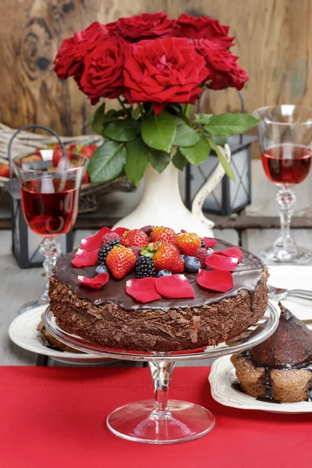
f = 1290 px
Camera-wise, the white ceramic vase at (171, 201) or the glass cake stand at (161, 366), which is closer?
the glass cake stand
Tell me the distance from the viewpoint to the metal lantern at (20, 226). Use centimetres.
197.3 cm
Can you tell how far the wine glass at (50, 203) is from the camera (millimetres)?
1788 mm
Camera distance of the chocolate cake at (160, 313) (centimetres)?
141.3 cm
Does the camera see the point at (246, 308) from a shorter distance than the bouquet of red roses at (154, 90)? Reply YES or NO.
YES
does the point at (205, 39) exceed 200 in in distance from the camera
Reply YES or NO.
NO
